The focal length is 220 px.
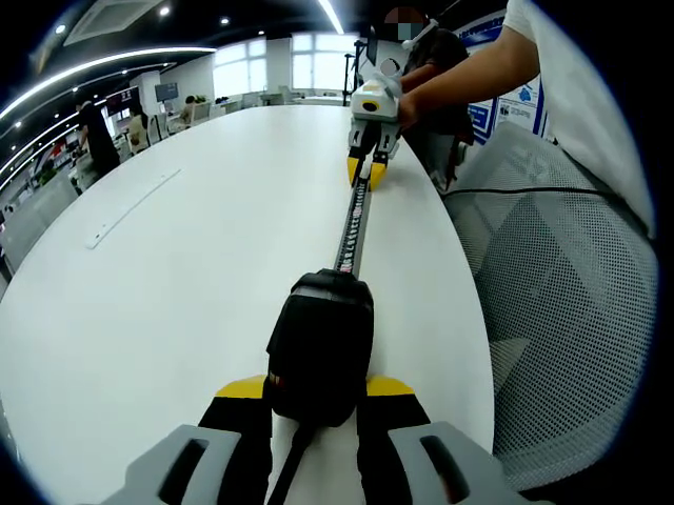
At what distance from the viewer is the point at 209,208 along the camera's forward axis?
300 mm

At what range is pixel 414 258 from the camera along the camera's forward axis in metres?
0.24

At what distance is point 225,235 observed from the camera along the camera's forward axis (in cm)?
25.7

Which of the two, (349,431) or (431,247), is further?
(431,247)

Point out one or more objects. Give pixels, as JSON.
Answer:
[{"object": "grey mesh chair", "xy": [548, 264]}]

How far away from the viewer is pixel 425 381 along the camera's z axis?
0.15 m

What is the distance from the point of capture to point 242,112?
1211 mm

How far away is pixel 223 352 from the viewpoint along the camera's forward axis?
157mm

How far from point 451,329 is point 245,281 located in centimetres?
20.1

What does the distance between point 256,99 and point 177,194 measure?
5318 mm

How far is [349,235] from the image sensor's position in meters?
0.25

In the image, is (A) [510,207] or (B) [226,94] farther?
(B) [226,94]

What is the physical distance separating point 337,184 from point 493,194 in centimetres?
25.4

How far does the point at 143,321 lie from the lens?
0.541 ft

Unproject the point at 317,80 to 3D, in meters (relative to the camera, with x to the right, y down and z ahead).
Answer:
(-0.185, -4.459, 4.013)

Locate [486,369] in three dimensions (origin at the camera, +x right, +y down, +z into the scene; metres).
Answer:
(0.145, 0.094, 0.147)

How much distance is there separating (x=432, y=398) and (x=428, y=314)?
0.262 feet
